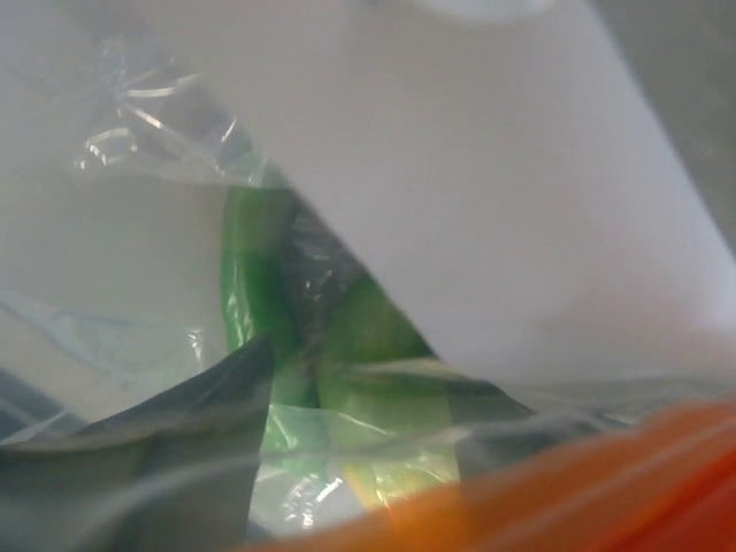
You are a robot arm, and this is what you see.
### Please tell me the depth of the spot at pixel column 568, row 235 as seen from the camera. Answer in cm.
Roughly 17.8 cm

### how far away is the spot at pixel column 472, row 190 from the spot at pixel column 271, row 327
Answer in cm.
Roughly 9.0 cm

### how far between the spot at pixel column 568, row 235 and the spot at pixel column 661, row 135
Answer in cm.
Roughly 4.9 cm

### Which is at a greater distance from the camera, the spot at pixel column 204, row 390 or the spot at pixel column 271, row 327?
The spot at pixel column 271, row 327

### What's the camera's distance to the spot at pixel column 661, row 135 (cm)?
Roughly 16.6 cm

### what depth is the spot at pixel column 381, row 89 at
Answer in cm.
Roughly 15.9 cm

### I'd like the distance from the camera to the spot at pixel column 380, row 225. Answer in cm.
Roughly 17.5 cm

